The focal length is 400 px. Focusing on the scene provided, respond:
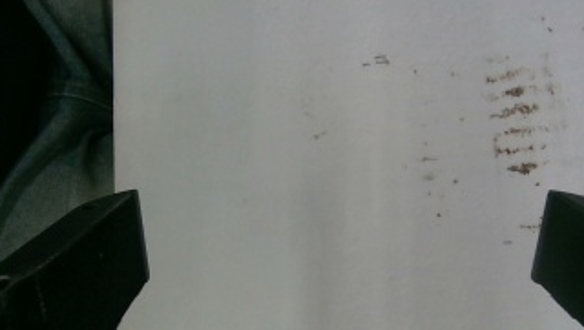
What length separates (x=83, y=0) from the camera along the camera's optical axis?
1.176 feet

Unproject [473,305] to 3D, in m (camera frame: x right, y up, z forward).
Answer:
(0.102, -0.079, 0.216)

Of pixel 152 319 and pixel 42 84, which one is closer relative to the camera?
pixel 152 319

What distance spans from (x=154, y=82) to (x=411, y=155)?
16.0cm

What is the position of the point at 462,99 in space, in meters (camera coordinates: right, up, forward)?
(0.101, 0.039, 0.232)

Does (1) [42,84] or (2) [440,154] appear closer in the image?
(2) [440,154]

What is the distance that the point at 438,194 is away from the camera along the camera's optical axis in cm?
22.5

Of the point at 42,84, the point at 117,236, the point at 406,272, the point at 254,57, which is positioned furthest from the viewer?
the point at 42,84

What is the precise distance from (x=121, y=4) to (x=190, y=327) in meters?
0.200

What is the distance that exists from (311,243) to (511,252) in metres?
0.114

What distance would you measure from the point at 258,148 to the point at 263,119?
18mm

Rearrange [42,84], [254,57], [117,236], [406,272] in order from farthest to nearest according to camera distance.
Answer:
1. [42,84]
2. [254,57]
3. [406,272]
4. [117,236]

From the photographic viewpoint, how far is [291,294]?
0.222m

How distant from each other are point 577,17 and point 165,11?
0.822 feet

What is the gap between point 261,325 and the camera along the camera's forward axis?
0.722 ft

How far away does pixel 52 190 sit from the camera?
327mm

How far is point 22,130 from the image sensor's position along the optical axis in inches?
12.87

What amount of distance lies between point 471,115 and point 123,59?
8.35 inches

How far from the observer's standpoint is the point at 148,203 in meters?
0.233

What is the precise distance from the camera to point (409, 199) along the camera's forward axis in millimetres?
226

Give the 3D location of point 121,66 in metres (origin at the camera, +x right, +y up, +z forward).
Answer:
(-0.104, 0.060, 0.246)

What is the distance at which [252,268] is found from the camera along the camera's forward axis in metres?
0.225
